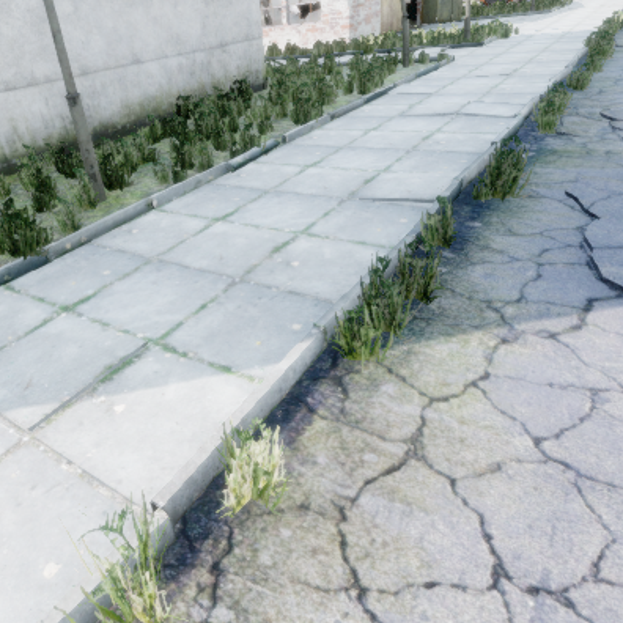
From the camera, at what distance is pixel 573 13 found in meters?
24.2

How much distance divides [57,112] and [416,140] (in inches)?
238

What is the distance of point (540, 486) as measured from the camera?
2.40 meters

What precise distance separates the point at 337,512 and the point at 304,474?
0.24 m

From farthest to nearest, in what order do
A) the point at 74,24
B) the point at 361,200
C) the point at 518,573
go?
1. the point at 74,24
2. the point at 361,200
3. the point at 518,573

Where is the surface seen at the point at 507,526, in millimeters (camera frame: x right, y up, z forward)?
(757, -847, 2236)

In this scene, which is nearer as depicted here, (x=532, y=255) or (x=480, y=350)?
(x=480, y=350)

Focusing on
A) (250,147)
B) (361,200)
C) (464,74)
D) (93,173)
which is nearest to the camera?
(361,200)

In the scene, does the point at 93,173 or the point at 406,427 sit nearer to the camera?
the point at 406,427

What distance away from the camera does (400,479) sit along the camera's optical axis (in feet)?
7.97

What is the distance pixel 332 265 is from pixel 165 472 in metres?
2.31

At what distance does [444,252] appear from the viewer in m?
4.33

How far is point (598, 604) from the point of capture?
1989 millimetres

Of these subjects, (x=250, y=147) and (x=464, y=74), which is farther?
(x=464, y=74)

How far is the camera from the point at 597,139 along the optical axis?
676 cm

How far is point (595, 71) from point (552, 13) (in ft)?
61.6

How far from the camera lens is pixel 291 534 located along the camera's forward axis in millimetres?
2194

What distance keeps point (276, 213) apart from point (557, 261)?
2622 mm

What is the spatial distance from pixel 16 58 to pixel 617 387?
8.82 metres

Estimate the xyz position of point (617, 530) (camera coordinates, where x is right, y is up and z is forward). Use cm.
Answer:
(115, -83, 223)

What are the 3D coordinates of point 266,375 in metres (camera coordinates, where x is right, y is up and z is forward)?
(-0.29, -0.37, 3.07)

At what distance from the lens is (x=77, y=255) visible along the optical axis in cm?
470

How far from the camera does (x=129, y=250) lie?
4.73m
